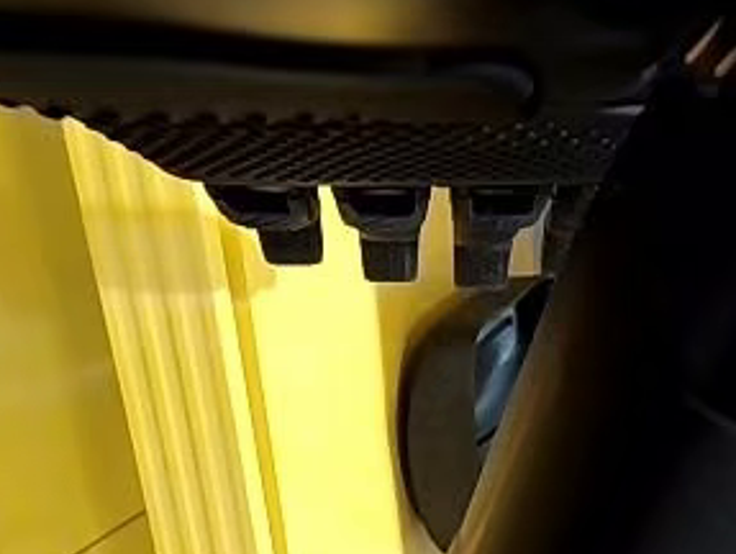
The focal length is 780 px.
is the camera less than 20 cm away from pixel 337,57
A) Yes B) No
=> A
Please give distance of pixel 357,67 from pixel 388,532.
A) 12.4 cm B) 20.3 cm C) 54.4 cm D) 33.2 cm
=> D
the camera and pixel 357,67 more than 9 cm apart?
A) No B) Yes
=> A
